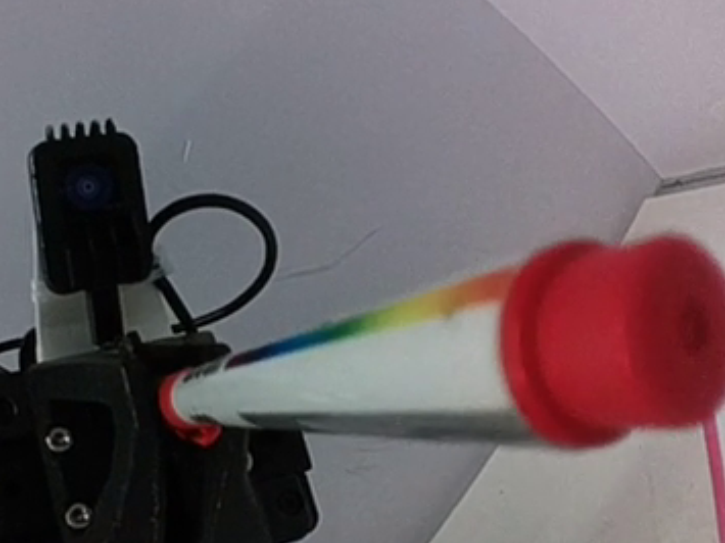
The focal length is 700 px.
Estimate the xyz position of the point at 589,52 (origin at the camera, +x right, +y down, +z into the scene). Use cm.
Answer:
(27.3, -25.9, 78.4)

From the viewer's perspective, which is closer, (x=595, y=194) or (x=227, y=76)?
(x=227, y=76)

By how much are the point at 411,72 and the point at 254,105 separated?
188 mm

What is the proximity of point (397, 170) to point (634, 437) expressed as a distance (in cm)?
37.6

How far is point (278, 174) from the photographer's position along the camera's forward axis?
72.5cm

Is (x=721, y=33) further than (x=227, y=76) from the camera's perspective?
No

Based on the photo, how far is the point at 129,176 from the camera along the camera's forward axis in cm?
21.5

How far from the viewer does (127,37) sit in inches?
26.74

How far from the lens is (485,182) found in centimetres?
80.6

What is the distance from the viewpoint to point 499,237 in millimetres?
808

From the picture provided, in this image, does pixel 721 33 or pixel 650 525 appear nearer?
pixel 650 525

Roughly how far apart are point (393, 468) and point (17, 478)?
592 millimetres

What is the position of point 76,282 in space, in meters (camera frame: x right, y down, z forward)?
(-0.088, 0.003, 0.206)

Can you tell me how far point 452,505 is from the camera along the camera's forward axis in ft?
2.484

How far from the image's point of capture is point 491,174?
81.0 cm

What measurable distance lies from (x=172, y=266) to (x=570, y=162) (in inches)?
19.59

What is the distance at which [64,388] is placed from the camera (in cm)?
16.5
